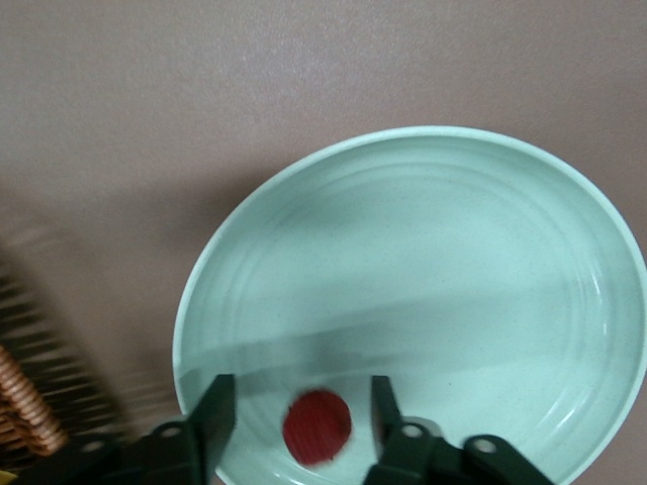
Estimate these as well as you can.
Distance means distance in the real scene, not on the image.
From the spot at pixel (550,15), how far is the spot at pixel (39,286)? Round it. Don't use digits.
twenty-four centimetres
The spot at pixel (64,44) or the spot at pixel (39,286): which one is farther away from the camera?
the spot at pixel (39,286)
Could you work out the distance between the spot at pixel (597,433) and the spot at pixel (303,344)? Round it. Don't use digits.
fourteen centimetres
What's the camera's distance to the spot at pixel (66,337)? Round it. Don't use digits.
eighteen centimetres
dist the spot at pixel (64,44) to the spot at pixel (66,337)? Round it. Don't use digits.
twelve centimetres
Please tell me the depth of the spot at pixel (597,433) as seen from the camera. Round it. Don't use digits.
eighteen centimetres
